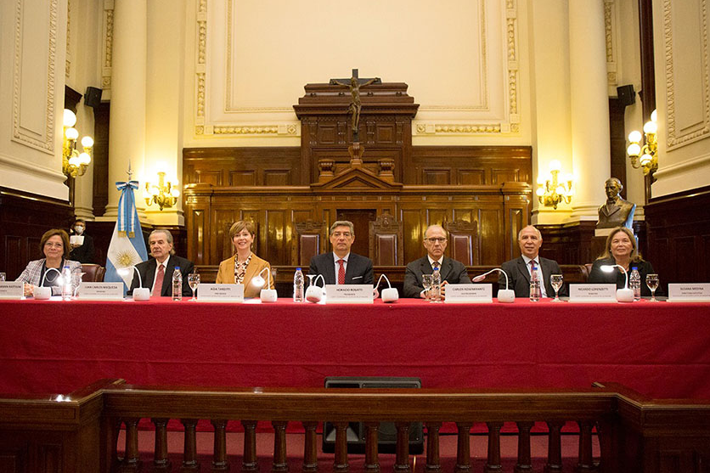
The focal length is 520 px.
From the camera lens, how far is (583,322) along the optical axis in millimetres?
2510

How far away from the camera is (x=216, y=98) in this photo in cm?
1068

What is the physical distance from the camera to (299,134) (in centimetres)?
1063

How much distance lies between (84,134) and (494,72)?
812cm

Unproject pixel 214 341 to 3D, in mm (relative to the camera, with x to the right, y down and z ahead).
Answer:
(-683, 512, 2534)

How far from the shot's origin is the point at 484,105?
10.6 m

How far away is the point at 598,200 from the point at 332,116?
5.17m

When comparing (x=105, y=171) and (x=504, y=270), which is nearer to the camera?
(x=504, y=270)

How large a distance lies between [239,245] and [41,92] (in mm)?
3012

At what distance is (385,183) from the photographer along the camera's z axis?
930 cm

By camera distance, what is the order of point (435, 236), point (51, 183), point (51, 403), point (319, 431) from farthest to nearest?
point (51, 183) → point (435, 236) → point (319, 431) → point (51, 403)

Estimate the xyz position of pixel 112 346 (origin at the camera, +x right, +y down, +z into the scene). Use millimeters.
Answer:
(-1180, 533, 2533)

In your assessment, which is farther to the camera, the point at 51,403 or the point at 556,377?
the point at 556,377

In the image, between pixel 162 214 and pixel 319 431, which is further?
pixel 162 214

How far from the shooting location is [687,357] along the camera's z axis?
2.50 meters

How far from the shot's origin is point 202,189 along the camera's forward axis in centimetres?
943

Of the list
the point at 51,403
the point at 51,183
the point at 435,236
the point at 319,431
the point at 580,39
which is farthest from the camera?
the point at 580,39

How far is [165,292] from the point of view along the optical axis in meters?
3.86

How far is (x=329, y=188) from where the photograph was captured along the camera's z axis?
9.33 m

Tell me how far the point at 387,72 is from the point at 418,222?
3316mm

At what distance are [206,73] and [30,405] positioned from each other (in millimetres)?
10202

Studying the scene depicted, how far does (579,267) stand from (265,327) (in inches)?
177

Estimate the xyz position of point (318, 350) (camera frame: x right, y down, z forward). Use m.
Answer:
(-0.18, 0.55, 2.50)
